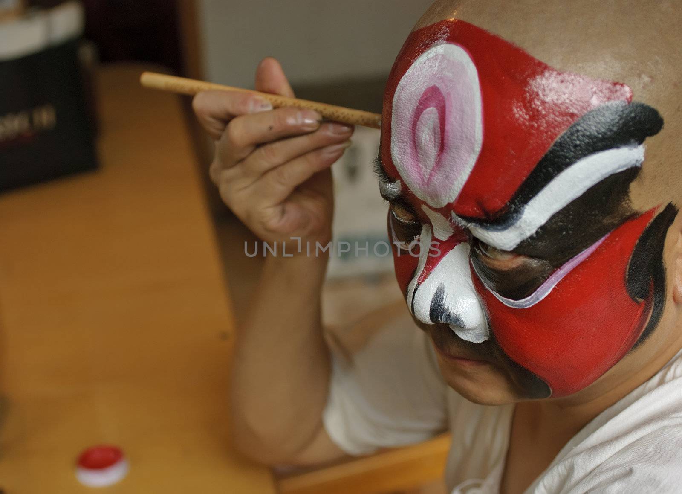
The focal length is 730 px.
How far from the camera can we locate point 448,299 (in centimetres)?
54

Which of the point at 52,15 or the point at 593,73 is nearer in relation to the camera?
the point at 593,73

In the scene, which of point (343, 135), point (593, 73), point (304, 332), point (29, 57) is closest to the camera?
point (593, 73)

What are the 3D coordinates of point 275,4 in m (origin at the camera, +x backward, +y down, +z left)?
(-2.03, -0.68, 0.18)

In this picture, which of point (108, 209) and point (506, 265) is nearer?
point (506, 265)

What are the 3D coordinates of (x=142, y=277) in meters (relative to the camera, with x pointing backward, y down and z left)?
(-1.09, 0.05, 0.30)

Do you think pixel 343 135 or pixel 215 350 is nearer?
pixel 343 135

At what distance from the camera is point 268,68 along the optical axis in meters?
0.72

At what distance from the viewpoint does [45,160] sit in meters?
1.30

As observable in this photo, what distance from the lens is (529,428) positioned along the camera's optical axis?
76 cm

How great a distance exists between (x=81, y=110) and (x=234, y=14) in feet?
2.69

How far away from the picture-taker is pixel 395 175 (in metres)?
0.54

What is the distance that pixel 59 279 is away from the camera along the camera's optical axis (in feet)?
3.55

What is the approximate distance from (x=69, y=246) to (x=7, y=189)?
0.77 feet

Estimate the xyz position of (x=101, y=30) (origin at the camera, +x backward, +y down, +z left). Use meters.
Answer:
(-2.63, -0.78, 0.87)

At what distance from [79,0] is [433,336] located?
214cm

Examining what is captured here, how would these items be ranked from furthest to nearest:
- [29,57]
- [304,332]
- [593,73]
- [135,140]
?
[135,140]
[29,57]
[304,332]
[593,73]

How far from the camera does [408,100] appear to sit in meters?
0.51

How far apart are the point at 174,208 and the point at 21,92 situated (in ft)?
1.08

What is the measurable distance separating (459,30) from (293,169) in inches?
10.7

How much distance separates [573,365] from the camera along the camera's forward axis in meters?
0.53

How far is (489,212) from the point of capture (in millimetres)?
491

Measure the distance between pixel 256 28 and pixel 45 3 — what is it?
0.60m
